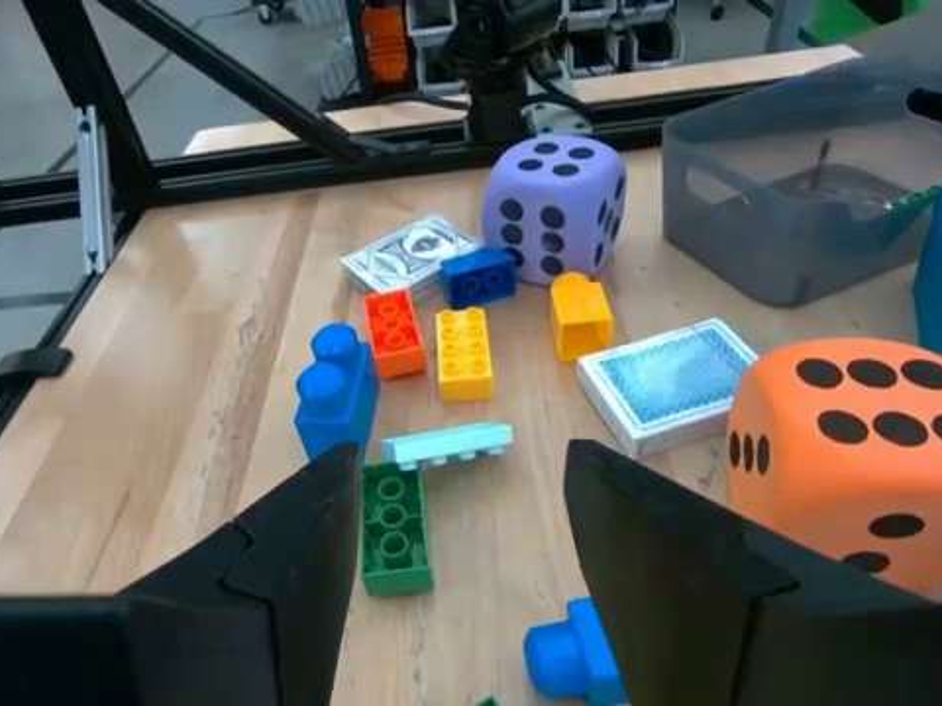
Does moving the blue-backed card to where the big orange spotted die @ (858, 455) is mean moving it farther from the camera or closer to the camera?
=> closer
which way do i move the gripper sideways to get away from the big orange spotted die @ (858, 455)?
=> left
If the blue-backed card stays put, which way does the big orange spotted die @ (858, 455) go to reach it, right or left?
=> left
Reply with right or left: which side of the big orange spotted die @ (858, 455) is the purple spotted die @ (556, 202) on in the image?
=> left
